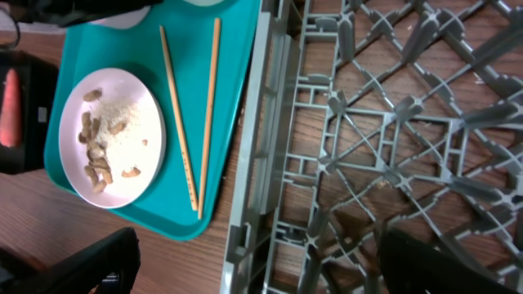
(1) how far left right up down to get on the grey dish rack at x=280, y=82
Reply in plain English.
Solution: Move 1.8 cm to the right and 2.6 cm up to align with the grey dish rack.
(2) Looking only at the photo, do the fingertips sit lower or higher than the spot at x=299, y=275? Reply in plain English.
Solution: The fingertips are higher in the photo.
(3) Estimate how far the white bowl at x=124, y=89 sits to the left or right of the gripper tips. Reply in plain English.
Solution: 18.7 cm to the left.
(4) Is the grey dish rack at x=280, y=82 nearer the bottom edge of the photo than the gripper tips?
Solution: No.
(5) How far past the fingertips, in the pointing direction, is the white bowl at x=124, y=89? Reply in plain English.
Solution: That'd be 28.9 cm.
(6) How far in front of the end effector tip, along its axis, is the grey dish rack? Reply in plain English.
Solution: About 16.2 cm along the axis.
